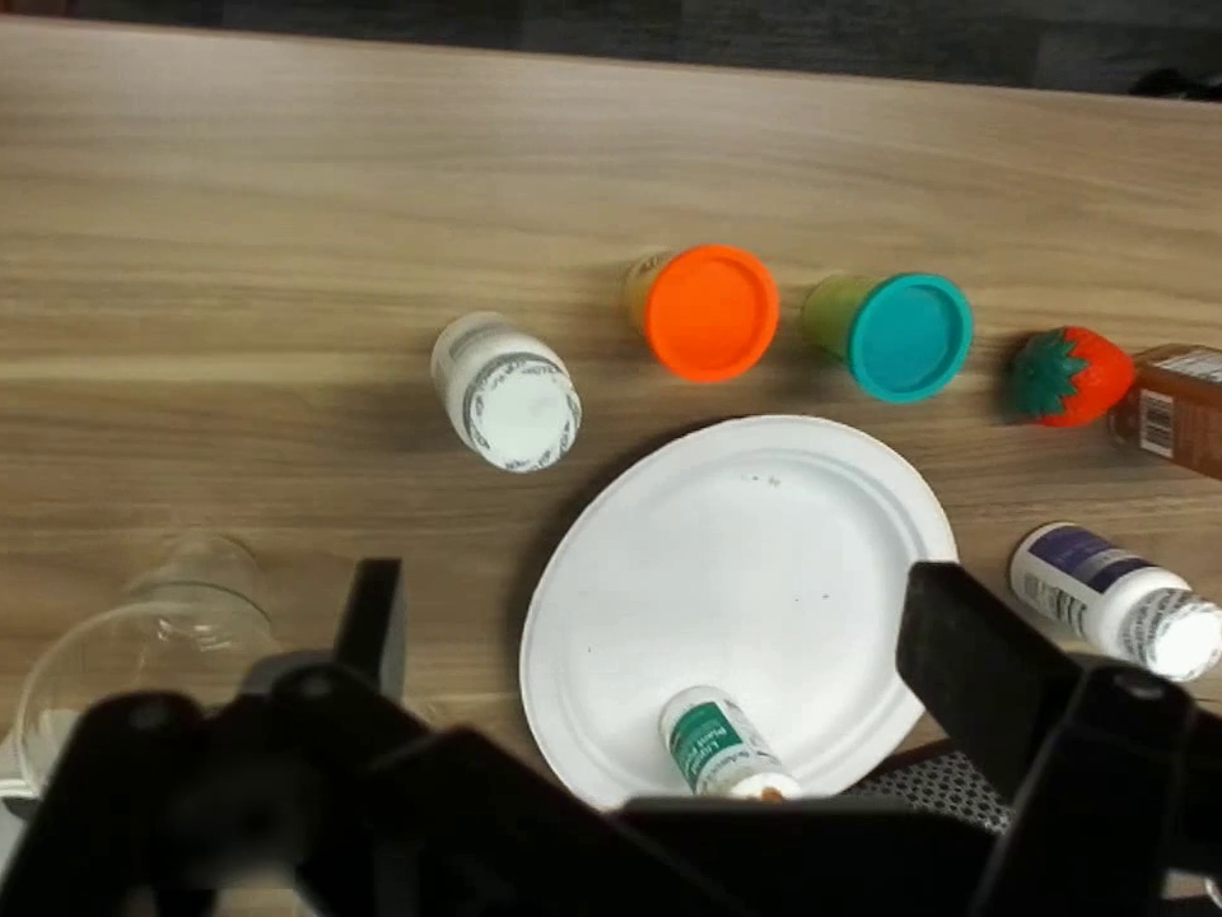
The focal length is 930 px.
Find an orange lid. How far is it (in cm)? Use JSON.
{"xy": [710, 301], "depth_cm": 35.0}
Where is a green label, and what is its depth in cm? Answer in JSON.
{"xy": [705, 736], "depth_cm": 43.3}
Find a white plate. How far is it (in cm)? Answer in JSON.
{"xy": [722, 583], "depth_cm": 45.0}
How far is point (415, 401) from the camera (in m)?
0.398
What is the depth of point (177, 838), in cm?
9.5
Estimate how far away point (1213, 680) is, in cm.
51.8
